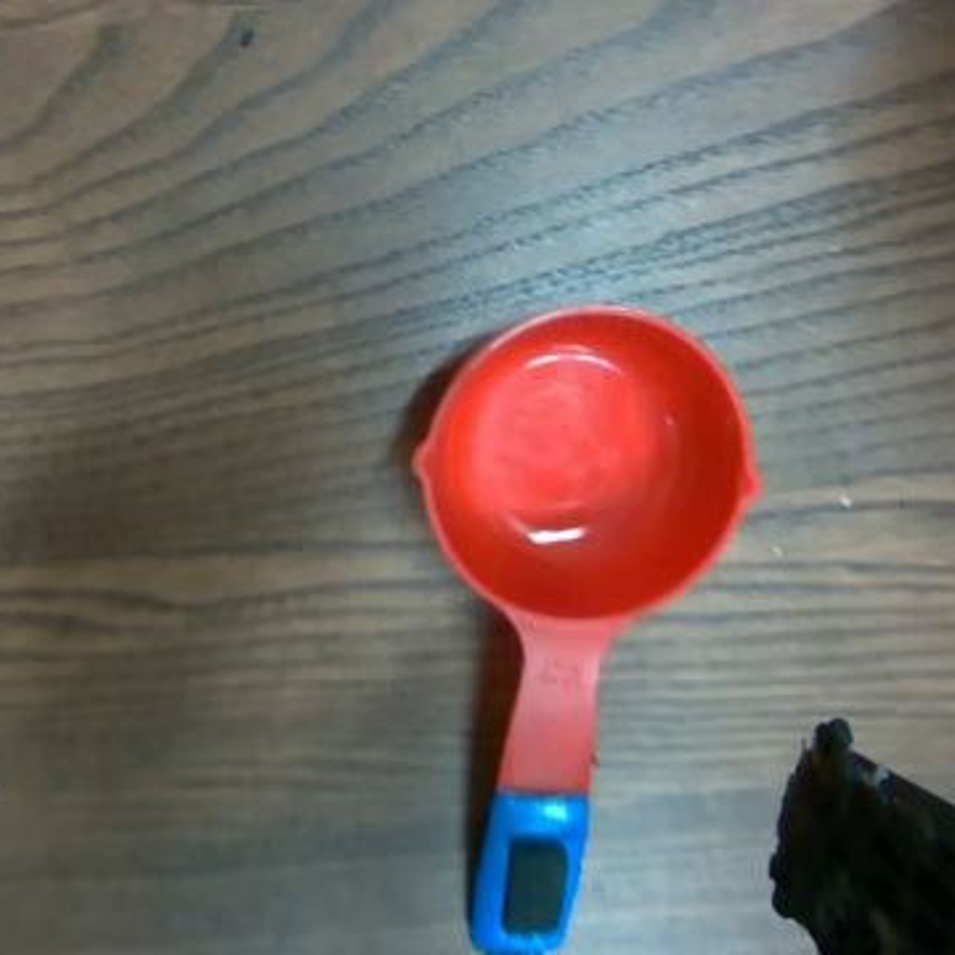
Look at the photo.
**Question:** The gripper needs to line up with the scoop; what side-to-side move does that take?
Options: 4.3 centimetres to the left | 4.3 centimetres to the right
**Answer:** 4.3 centimetres to the right

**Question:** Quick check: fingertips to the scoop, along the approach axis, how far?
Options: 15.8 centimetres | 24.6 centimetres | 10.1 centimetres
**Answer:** 10.1 centimetres

